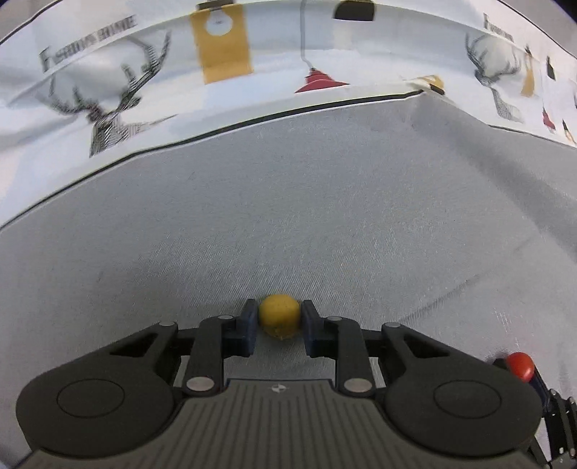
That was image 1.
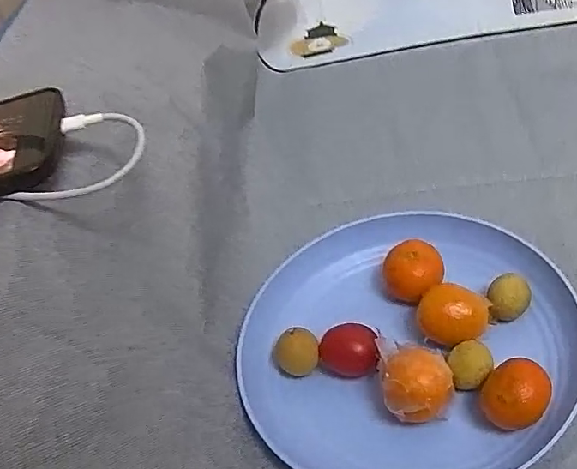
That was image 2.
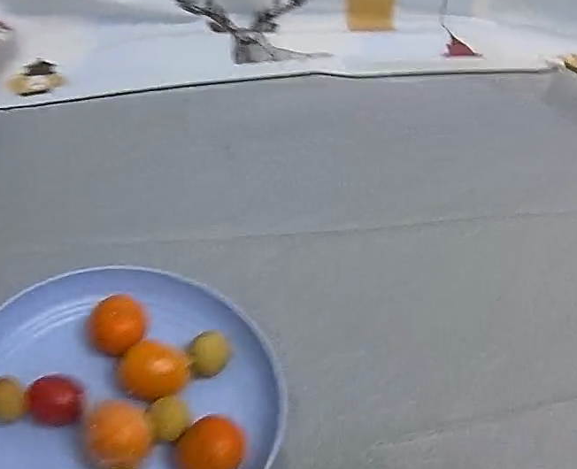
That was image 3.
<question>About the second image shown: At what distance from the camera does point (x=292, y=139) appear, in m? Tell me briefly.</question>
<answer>It's about 0.539 metres away.</answer>
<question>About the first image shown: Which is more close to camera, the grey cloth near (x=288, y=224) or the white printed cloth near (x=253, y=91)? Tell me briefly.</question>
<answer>The grey cloth is closer to the camera.</answer>
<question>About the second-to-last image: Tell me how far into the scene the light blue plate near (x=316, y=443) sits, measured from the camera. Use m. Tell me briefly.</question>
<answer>Maybe 0.328 metres.</answer>
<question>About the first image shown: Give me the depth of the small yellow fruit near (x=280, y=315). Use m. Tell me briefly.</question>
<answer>I'd estimate 0.137 metres.</answer>
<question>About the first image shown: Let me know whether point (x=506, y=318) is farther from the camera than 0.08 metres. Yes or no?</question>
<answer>Yes</answer>
